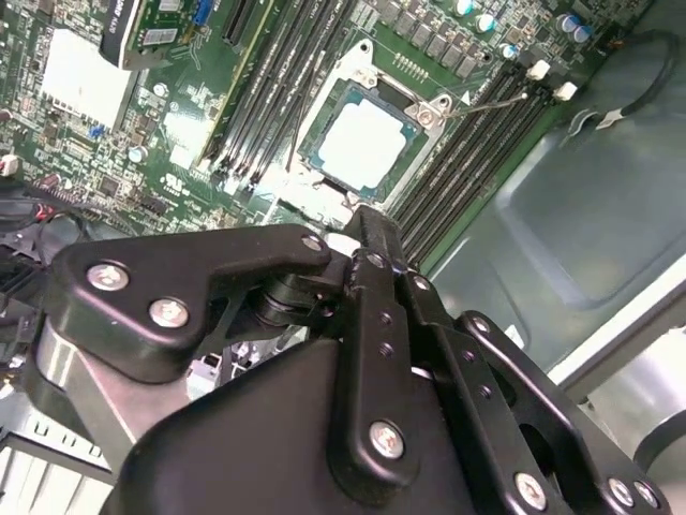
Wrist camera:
Q: From the viewpoint of this shot, is the spot at (538, 325) under 400 mm away? Return JSON.
A: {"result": true}
Q: From the viewpoint of this shot, is the spot at (224, 231) under 200 mm away? Return JSON.
A: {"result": true}
Q: From the viewpoint of this shot, is the spot at (509, 491) under 100 mm away? Return JSON.
A: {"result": true}
Q: From the viewpoint of this shot, is the spot at (279, 19) under 330 mm away? Return JSON.
A: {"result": true}
Q: From the viewpoint of this shot, is the spot at (535, 418) under 200 mm away? Return JSON.
A: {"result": true}
Q: From the viewpoint of this shot, is the spot at (315, 234) under 170 mm away? Return JSON.
A: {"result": true}
Q: If you stretched a string from the spot at (315, 234) straight to the spot at (224, 231), how long would it be? (in mm) Return JSON.
A: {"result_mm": 28}
Q: What's the camera depth reading for the spot at (565, 126)? (in mm) Return JSON.
A: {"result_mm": 252}
